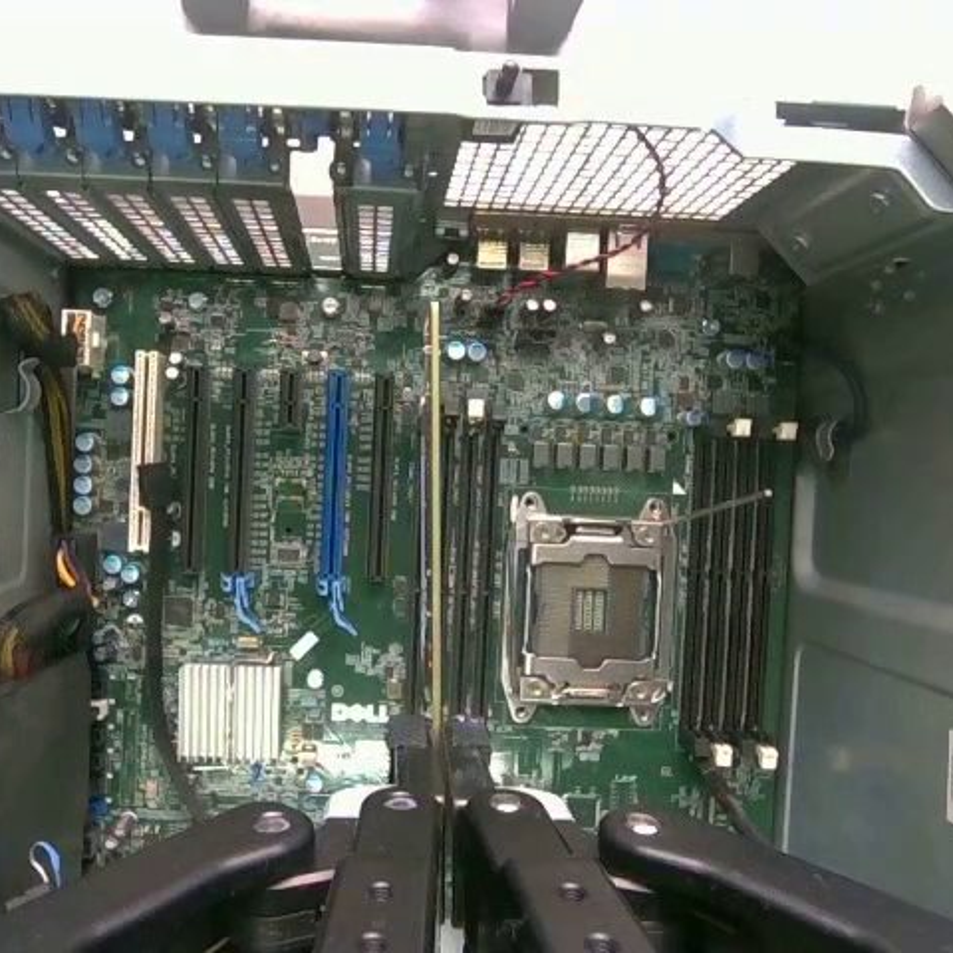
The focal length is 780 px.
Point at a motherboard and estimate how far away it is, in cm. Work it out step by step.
Location: (612, 467)
Endpoints: (100, 558), (787, 534)
Span in pixels = √((787 − 100)² + (558 − 534)²) = 687 px
True span ≈ 30.8 cm
Distance = focal length × true span ÷ span in pixels = 780 × 30.8 ÷ 687 = 35.0 cm
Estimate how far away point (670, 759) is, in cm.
35.6
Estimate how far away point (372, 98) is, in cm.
19.8
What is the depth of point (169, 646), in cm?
35.0
